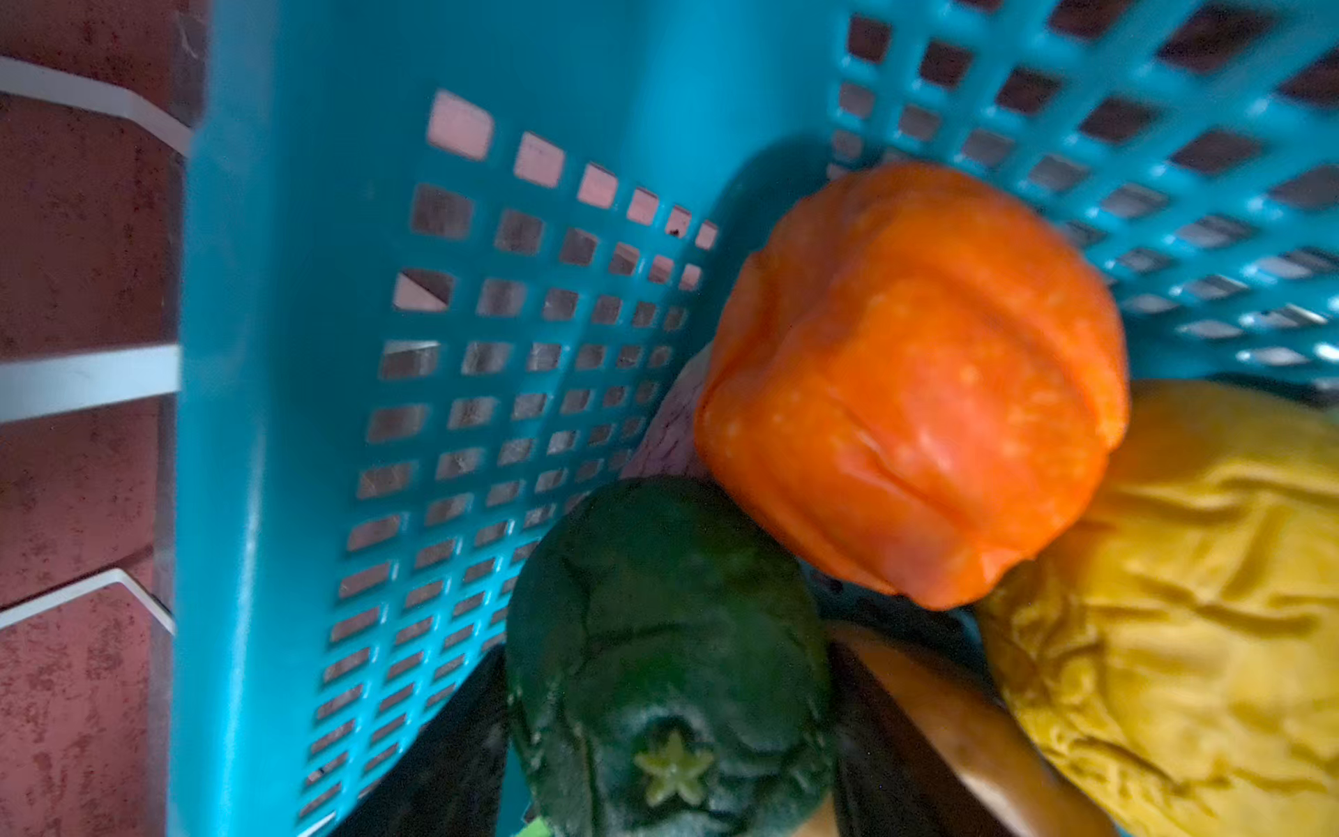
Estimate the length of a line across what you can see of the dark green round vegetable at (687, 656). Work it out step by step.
Actual size ≈ 5.3 cm
Edge pixels: (506, 659), (825, 654)
Apparent size = √((825 - 506)² + (659 - 654)²) = 319 px
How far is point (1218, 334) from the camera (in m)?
0.09
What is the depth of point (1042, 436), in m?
0.06
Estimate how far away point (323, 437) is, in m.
0.07
